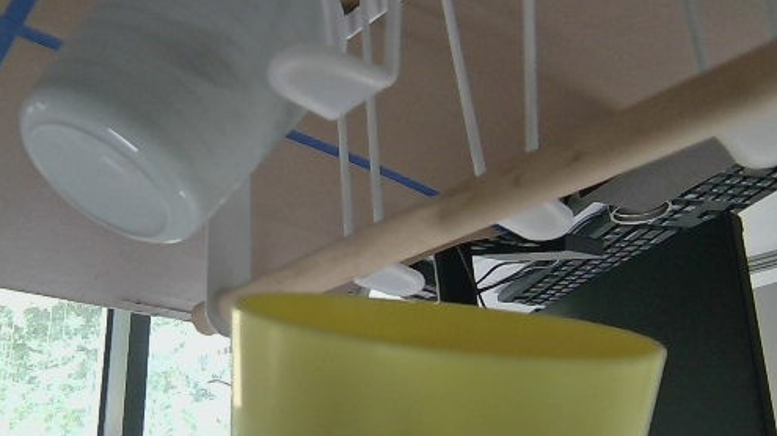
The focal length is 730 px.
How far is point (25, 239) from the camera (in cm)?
61.0
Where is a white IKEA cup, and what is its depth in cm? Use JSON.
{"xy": [153, 116], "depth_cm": 18.1}
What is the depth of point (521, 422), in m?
0.096
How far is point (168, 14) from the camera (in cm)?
18.7
